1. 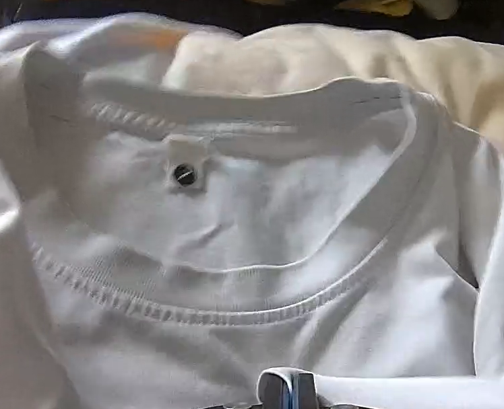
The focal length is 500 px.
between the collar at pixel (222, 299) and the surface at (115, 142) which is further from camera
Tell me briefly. The surface at (115, 142), it's more distant.
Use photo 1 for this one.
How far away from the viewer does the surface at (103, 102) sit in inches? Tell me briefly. 8.3in.
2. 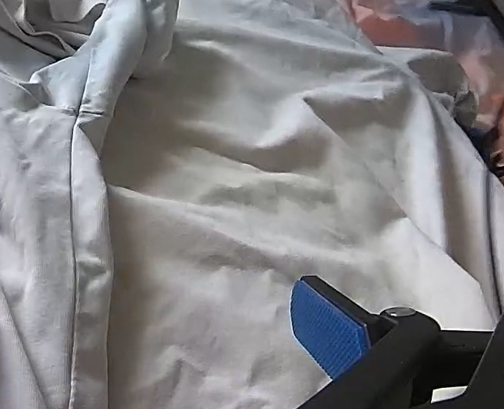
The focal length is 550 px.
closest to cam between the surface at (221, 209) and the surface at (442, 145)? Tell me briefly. The surface at (221, 209) is the nearer one.
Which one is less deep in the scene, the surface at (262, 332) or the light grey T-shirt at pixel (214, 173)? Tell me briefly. Should be the surface at (262, 332).
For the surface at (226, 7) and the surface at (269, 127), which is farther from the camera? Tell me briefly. The surface at (226, 7) is more distant.
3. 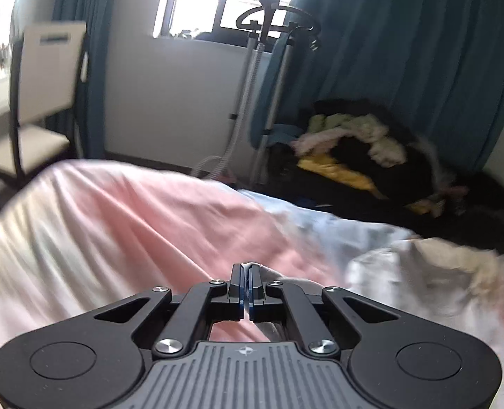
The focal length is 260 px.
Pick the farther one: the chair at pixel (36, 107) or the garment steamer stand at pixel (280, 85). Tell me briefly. The farther one is the garment steamer stand.
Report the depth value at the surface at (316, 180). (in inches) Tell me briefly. I'd say 38.4in.
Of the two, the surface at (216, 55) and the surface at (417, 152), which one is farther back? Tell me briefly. That would be the surface at (216, 55).
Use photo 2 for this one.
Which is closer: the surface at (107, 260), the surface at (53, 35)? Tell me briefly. I'd say the surface at (107, 260).
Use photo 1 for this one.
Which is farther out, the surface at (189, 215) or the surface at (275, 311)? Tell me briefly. The surface at (189, 215), by depth.
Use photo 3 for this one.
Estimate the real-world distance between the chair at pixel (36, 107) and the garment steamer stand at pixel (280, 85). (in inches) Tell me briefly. 36.9in
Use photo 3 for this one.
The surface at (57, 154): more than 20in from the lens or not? yes
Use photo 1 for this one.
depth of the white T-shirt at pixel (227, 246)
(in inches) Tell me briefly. Somewhere near 7.2in.
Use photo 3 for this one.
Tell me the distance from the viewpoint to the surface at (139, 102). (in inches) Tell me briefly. The surface at (139, 102) sits about 54.4in away.
